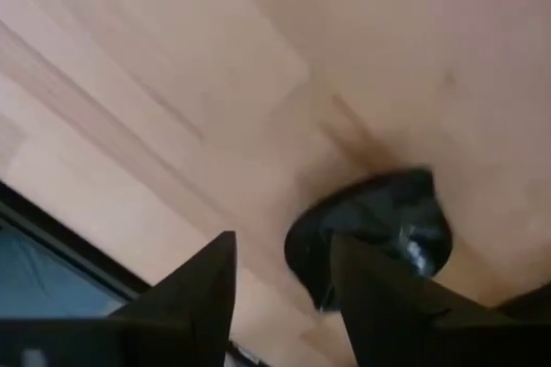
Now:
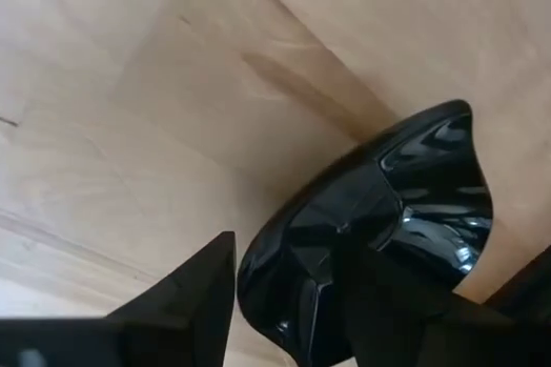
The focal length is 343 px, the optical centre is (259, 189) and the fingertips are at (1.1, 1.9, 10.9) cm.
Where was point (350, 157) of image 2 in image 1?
[362, 185]
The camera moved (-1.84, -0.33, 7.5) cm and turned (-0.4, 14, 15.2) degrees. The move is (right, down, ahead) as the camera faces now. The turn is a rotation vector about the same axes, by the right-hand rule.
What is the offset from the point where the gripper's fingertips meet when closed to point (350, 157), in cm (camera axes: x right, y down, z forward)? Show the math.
Match in image 1: (362, 185)
Lens distortion: small
Without the rotation = (362, 185) rotated by (0.4, -14, -15.2) degrees = (272, 168)
Parallax in x = 272 - 350 = -78 px
Pixels from centre = 272 - 259 = 13 px
Depth = (focal length * move right - pixels from centre * move ahead) / parallax = (343 * (-1.84) - 13 * 7.5) / (-78) = (-631.12 - 97.5) / (-78) = -728.62 / (-78) = 9.3 cm
Right of the camera = (x - centre x) * depth / focal length = (350 - 259) * 9.3 / 343 = 2.5 cm
Down from the camera = (y - centre y) * depth / focal length = (157 - 189) * 9.3 / 343 = -0.9 cm
Offset = (right, down, depth) - fingertips = (2.5, -0.9, 9.3) - (1.1, 1.9, 10.9) = (1.4, -2.8, -1.6) cm
Is that point where the fingertips would close? no
